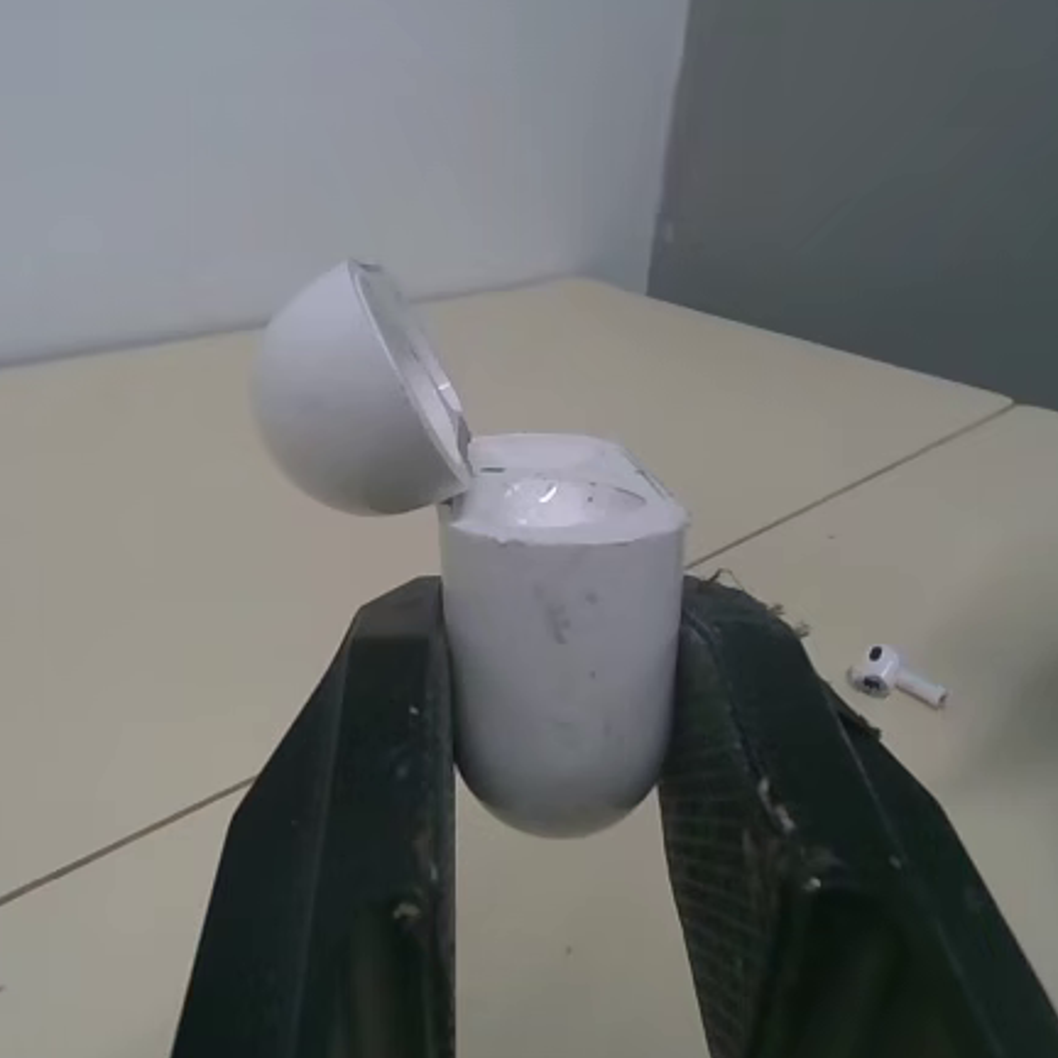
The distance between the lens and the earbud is 316 millimetres.
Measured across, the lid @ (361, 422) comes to 16 millimetres.
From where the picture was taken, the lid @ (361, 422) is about 74 millimetres away.
